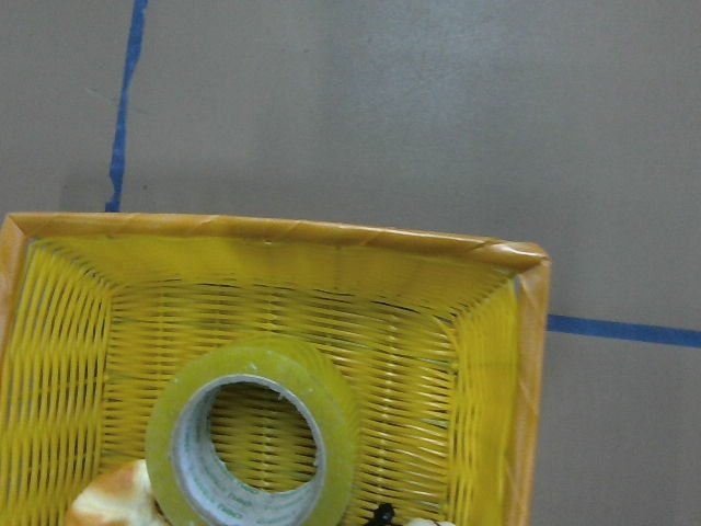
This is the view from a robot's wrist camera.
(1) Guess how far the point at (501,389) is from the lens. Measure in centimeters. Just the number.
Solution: 25.7
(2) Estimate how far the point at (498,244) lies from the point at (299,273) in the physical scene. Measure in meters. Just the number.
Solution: 0.113
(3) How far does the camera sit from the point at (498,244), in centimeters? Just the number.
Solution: 24.4
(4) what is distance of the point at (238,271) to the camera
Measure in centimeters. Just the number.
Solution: 29.9
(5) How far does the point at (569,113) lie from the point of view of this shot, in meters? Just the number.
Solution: 0.314
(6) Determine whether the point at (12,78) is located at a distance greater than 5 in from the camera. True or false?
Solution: True
